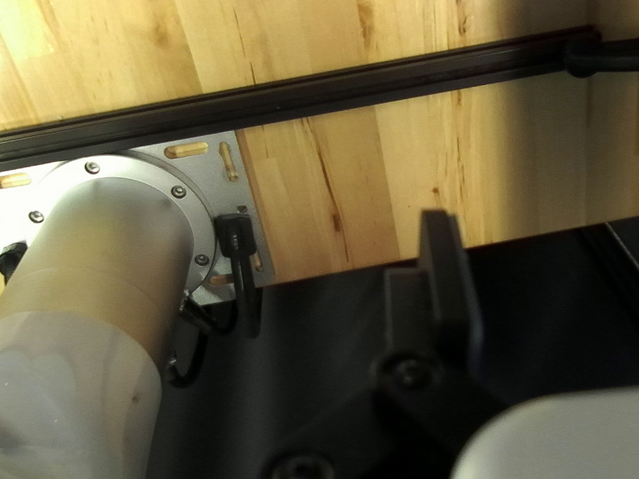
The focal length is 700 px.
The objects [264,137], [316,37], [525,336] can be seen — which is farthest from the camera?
[525,336]

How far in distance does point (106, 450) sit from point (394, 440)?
228 mm

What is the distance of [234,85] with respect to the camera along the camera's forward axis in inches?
17.80

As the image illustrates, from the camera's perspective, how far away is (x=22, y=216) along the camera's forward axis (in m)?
0.492

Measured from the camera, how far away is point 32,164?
46.9cm

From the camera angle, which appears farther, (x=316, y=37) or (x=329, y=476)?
(x=316, y=37)

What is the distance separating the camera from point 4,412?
0.313 meters

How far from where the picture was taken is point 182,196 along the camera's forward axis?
1.562ft

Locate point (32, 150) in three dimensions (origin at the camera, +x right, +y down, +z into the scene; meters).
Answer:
(-0.183, -0.056, 0.464)

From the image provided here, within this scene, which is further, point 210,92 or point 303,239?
point 303,239

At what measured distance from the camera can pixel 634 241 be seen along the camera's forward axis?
0.717 metres

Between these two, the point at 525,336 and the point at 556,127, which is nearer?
the point at 556,127

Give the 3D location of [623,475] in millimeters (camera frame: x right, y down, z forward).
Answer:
(30, 23, 67)

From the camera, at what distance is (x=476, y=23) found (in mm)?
434

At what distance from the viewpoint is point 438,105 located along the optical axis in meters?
0.457

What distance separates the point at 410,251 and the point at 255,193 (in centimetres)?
12.0

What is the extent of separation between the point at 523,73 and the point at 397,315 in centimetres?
36.1

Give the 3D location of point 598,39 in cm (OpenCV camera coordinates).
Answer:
(17.4, -12.5, 43.0)

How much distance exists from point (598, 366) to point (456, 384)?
2.083ft

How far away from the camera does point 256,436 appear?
2.178 feet

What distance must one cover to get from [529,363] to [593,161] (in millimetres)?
279

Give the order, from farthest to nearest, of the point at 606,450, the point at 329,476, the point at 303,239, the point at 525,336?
the point at 525,336 > the point at 303,239 > the point at 329,476 > the point at 606,450

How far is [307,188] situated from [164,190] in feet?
0.312
